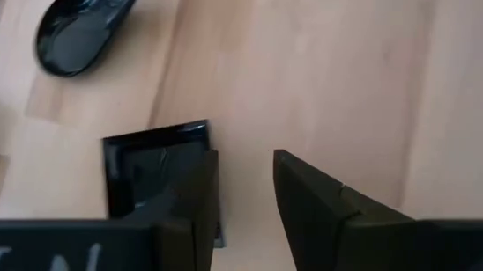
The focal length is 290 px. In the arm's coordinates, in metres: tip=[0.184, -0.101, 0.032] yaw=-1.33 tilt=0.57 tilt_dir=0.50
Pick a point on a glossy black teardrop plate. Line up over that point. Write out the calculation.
Glossy black teardrop plate: at (87, 12)
Where the gripper would land: (255, 167)
Gap right in the picture ≈ -0.100 m
Gap up in the picture ≈ 0.097 m
Picture right, in the arm's axes = (cos(yaw), sin(yaw)) = (cos(-1.33), sin(-1.33)) = (0.238, -0.971)
Picture up, in the arm's axes = (-sin(yaw), cos(yaw)) = (0.971, 0.238)
Move = gap right × picture right + gap up × picture up = -0.100 × (0.238, -0.971) + 0.097 × (0.971, 0.238) = (0.070, 0.120) m
New position = tip + move = (0.184, -0.101) + (0.070, 0.120) = (0.254, 0.019) m
Length of the move = √(0.070² + 0.120²) = 0.139 m
Lined up to begin with (within 0.02 m)? 0.139 ≥ 0.02, so no
